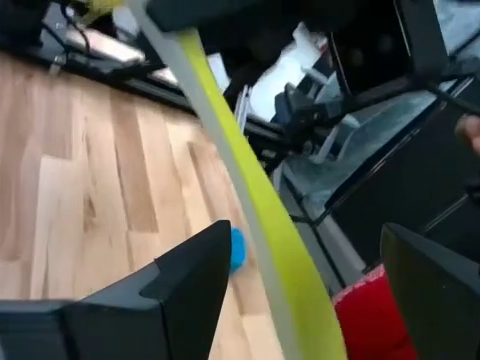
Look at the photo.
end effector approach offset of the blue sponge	28.5 cm.
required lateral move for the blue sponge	Left.
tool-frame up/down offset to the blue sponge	Down: 19.5 cm.
